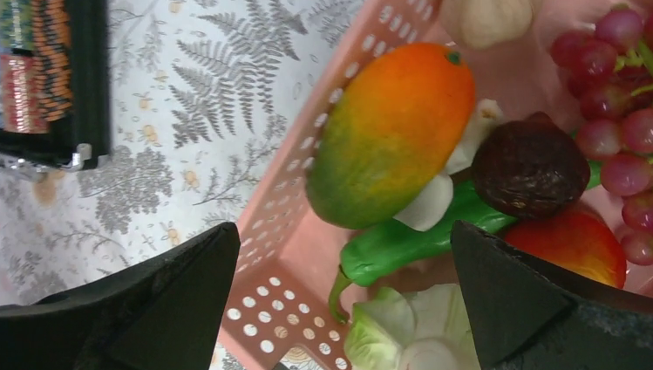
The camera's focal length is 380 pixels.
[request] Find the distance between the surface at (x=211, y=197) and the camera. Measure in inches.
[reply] 12.9 in
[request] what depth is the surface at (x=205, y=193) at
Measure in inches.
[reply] 13.0 in
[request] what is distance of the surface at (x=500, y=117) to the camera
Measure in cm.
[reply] 18.4 cm
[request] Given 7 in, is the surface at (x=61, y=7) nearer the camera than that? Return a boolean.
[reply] False
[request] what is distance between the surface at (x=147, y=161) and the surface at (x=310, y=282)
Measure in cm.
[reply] 18.9 cm
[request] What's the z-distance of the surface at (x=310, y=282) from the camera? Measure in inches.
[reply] 11.6 in
